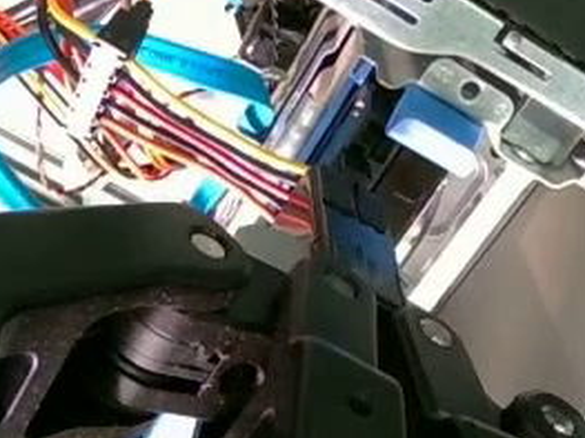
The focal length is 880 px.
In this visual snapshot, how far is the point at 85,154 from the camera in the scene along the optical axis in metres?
0.31

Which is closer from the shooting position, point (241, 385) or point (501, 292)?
point (241, 385)

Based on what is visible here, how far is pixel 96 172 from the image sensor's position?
31.5 cm

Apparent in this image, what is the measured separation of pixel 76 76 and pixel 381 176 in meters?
0.06

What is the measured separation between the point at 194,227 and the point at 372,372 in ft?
0.10

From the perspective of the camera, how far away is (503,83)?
0.16 m

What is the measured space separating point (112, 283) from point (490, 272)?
0.794 feet

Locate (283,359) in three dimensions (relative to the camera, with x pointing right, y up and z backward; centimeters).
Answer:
(-0.1, -1.6, -10.0)

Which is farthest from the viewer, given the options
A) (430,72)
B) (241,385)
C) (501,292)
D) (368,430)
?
(501,292)

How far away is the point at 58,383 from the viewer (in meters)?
0.10

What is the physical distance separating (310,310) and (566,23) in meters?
0.06

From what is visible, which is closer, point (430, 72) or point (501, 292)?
point (430, 72)

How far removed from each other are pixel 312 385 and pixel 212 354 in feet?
0.08

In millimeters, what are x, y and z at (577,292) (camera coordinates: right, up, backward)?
(80, -21, -249)

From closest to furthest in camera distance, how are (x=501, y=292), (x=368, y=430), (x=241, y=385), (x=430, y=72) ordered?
1. (x=368, y=430)
2. (x=241, y=385)
3. (x=430, y=72)
4. (x=501, y=292)

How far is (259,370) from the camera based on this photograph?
115mm

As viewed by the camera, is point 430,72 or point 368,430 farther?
point 430,72

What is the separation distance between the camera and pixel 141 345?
0.11 metres

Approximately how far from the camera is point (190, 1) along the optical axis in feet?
1.01

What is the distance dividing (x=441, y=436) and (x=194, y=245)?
39 mm

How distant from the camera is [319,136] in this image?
0.566 ft

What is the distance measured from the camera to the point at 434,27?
144mm

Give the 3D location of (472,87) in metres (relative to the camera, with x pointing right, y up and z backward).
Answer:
(0.032, 0.023, -0.159)
